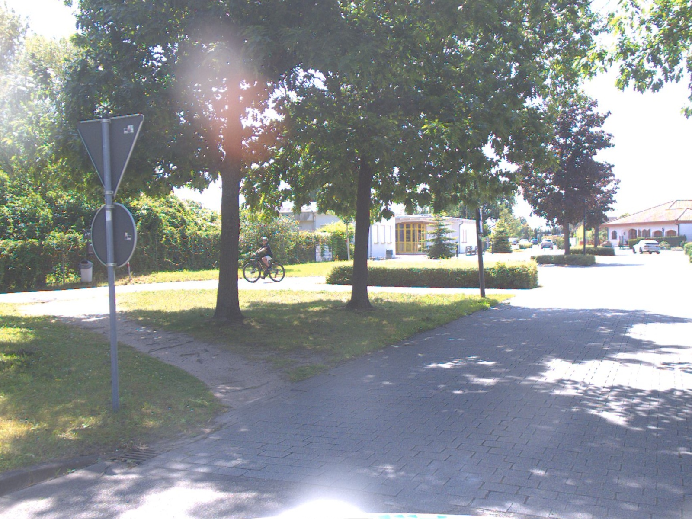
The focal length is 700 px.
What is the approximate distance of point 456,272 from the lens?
23.3 m

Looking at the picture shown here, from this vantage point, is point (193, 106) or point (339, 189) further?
point (339, 189)

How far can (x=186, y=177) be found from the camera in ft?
46.9

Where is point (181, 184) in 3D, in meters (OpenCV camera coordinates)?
(-3.41, -1.48, 14.52)

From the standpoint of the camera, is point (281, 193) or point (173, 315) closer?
point (173, 315)

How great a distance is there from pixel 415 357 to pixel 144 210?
21.1 metres

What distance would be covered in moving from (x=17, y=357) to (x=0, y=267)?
1720 centimetres

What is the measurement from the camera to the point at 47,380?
8125mm

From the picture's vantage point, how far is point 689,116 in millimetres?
12209

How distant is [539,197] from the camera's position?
137 feet

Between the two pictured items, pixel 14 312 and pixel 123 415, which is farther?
pixel 14 312

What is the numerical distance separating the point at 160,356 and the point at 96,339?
2.03 metres

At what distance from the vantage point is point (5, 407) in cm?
685

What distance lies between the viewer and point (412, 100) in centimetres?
1280

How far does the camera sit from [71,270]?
83.9ft

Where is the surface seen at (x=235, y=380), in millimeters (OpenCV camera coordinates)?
(-1346, 1402, 8536)

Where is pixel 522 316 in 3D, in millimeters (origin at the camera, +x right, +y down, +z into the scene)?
(3650, 1123, 14388)

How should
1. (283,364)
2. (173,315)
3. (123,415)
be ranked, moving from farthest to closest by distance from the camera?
(173,315)
(283,364)
(123,415)

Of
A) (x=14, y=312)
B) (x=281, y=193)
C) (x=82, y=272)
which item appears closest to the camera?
(x=14, y=312)

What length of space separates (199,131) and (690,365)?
916cm

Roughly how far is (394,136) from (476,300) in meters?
7.99

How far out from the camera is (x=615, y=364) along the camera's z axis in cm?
889

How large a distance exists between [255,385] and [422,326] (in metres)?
5.16
